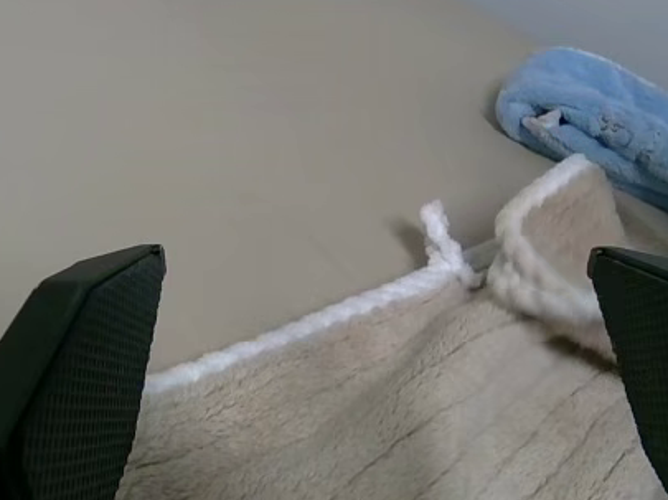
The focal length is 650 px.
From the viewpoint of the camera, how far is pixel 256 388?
183 mm

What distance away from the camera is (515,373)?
213 mm

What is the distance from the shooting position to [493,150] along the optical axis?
0.394m

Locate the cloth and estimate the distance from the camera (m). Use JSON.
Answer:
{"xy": [441, 476], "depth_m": 0.173}

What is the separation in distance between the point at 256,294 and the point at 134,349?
12.8 centimetres

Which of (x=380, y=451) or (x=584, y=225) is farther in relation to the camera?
(x=584, y=225)

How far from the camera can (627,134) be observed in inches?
14.68

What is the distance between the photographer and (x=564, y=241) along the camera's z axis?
267 mm

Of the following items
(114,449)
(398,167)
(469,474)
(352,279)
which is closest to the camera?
(114,449)

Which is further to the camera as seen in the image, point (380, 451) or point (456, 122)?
point (456, 122)

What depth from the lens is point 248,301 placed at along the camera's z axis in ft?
0.702

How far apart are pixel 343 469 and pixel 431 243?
0.115m

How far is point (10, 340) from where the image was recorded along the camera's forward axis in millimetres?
68

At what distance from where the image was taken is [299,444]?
0.561 ft

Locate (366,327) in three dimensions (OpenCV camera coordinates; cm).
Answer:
(1.1, 2.5, 21.9)

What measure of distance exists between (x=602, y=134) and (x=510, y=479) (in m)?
0.257

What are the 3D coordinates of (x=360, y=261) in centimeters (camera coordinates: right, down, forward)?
(1.0, 0.4, 25.3)
